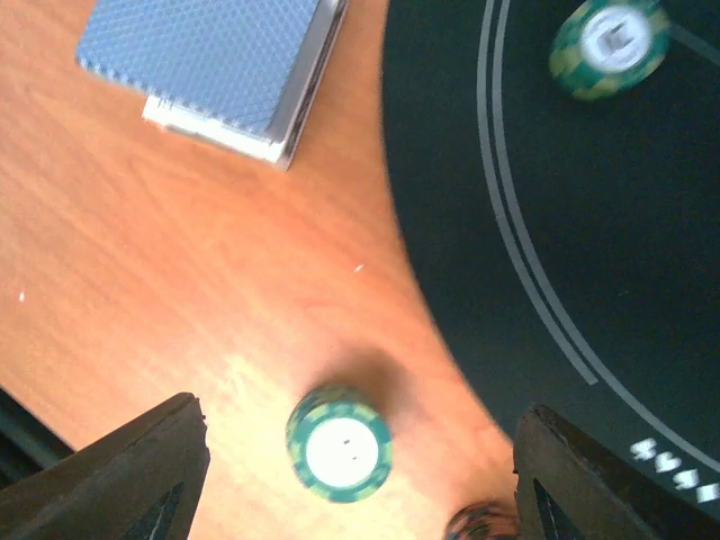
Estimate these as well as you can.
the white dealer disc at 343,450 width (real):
2.8 cm
